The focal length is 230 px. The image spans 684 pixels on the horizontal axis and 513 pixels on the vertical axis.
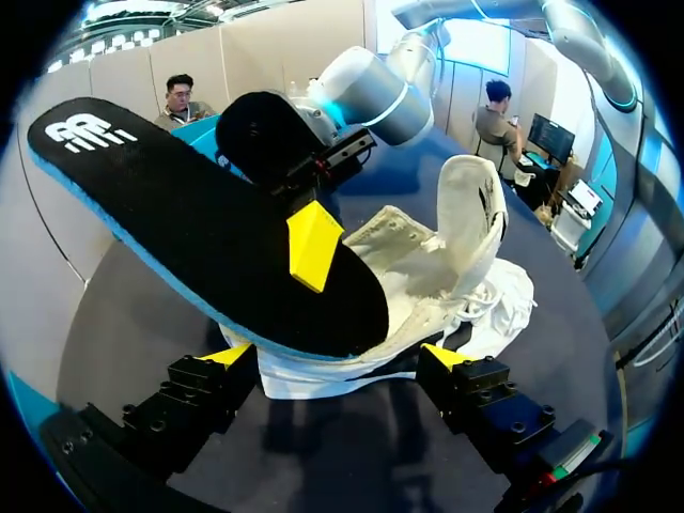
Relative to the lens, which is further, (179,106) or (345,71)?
(179,106)

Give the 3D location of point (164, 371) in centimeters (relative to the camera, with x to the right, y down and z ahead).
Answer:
(-19.2, 12.0, 17.0)

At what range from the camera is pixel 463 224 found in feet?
0.392

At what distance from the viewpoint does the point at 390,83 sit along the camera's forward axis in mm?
208

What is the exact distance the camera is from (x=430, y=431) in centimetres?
14.0

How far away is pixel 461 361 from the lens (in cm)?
7.4

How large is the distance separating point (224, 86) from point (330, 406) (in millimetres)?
2775

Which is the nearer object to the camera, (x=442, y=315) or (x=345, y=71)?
(x=442, y=315)

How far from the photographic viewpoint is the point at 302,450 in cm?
13.4

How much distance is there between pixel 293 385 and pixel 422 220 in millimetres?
284

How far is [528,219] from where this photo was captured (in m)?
0.336

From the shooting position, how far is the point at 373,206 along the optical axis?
0.349 meters

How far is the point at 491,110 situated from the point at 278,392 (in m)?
2.100

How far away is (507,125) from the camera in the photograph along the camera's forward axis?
1.155 meters

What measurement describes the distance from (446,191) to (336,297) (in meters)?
0.090

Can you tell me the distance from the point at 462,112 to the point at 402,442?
2.343 meters

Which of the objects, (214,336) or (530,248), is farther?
(530,248)

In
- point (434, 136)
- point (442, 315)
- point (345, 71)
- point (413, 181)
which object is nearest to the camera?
point (442, 315)

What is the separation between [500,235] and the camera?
7.6 centimetres

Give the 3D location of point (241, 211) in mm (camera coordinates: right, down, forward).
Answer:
(-43, -22, 90)

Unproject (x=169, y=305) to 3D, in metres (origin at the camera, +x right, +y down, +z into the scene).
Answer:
(-0.221, 0.056, 0.229)

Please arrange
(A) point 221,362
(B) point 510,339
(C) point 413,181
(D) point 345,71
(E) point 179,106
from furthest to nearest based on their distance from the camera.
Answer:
(E) point 179,106
(C) point 413,181
(D) point 345,71
(B) point 510,339
(A) point 221,362

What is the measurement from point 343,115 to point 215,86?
2.501 metres
